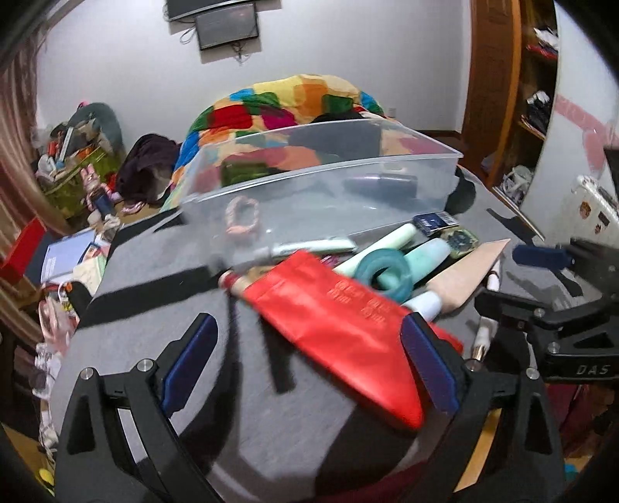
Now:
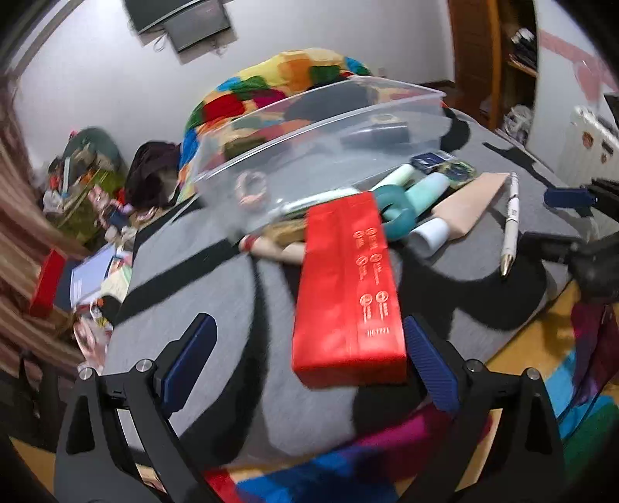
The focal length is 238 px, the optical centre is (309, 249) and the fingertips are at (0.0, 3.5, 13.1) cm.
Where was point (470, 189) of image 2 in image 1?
[469, 260]
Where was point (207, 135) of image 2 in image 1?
[208, 146]
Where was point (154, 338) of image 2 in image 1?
[116, 353]
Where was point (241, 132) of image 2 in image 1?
[242, 148]
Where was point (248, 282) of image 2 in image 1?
[223, 323]
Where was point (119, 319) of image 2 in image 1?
[83, 323]
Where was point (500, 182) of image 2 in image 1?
[497, 253]
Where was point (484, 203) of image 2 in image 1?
[480, 275]
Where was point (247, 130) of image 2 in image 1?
[249, 146]
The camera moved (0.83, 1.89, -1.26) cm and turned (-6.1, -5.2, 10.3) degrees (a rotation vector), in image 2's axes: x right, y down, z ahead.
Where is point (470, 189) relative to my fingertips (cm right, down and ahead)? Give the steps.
In image 1: (469, 260)
Lens distortion: too large to triangulate
Depth by eye: about 16.4 cm
Right of the camera: about 13.7 cm
Down from the camera: about -5.1 cm
Offset = (right, down, depth) - fingertips = (13.7, -5.1, 16.4) - (0.0, 3.5, 13.1) = (13.7, -8.6, 3.3) cm
If I closed now, would that point be between the fingertips? no
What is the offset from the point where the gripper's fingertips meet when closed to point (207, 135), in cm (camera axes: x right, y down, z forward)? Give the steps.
In image 1: (208, 146)
Lens distortion: too large to triangulate
Depth by eye: about 26.8 cm
Right of the camera: about -13.6 cm
Down from the camera: about -15.2 cm
Offset = (right, down, depth) - fingertips = (-13.6, -15.2, 26.8) - (0.0, 3.5, 13.1) = (-13.6, -18.7, 13.7) cm
If I closed now, would that point be between the fingertips? no
